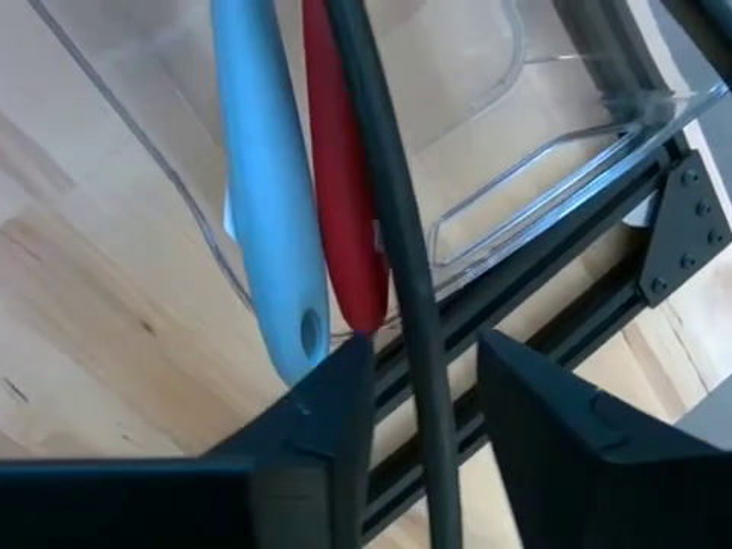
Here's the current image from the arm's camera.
(1) If the photo were rotated 90 degrees counterclockwise, would the black handle near column 421, row 305 appear below or above the blue handle near column 266, row 199?
A. below B. above
Solution: B.
(2) After turning the picture upside down, would the black handle near column 421, row 305 end up nearer the top edge than the red handle near column 342, row 199?
A. no B. yes
Solution: B.
(3) If the photo were a map with north at the top, would the black handle near column 421, row 305 be south of the blue handle near column 266, row 199?
A. yes B. no
Solution: A.
(4) If a robot asked for the rightmost of the black handle near column 421, row 305 and the blue handle near column 266, row 199 picked the black handle near column 421, row 305, did it make a mistake?
A. yes B. no
Solution: B.
